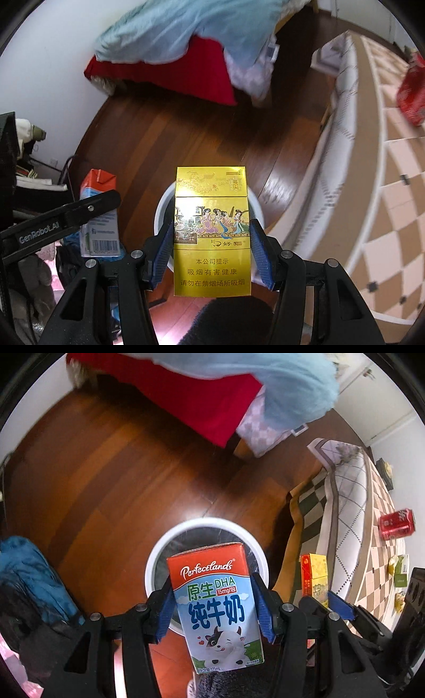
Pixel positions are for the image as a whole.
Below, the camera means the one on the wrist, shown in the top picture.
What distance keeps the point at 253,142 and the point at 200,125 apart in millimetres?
277

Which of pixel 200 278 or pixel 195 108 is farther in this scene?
pixel 195 108

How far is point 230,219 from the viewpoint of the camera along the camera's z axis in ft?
0.37

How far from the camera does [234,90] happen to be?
55.4cm

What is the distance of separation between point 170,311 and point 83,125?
1.67 meters

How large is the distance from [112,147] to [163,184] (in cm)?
60.5

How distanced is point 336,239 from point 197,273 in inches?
4.66

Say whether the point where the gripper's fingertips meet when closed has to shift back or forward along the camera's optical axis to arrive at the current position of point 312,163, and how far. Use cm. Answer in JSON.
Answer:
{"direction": "forward", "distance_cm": 8.2}

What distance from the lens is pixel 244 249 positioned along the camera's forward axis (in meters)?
0.11

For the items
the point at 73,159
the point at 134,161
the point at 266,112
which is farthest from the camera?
the point at 73,159

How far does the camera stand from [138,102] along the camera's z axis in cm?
105.5

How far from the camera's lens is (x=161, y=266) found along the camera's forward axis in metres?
0.08

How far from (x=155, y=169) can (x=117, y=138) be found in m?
0.51

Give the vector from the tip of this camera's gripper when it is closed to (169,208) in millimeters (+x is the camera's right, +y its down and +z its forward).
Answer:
(-102, 32, 258)

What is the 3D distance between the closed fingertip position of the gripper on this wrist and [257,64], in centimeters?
45.1

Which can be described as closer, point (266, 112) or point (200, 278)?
point (200, 278)

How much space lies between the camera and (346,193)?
11.0cm

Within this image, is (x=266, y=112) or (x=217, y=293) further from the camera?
(x=266, y=112)

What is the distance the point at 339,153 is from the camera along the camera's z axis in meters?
0.13

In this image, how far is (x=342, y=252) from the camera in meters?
0.10

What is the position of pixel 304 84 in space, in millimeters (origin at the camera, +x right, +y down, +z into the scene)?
(477, -491, 629)

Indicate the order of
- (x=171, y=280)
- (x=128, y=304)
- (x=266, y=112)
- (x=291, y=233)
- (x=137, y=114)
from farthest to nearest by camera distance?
1. (x=137, y=114)
2. (x=266, y=112)
3. (x=171, y=280)
4. (x=291, y=233)
5. (x=128, y=304)

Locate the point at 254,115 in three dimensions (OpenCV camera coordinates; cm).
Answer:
(19.3, -28.8, 67.2)

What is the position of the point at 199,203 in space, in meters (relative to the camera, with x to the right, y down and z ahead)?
(-0.008, 0.017, 0.118)

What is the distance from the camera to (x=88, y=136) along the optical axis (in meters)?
1.24

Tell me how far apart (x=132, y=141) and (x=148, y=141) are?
154mm

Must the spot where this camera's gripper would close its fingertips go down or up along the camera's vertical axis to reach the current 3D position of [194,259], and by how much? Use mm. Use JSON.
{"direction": "down", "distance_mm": 19}
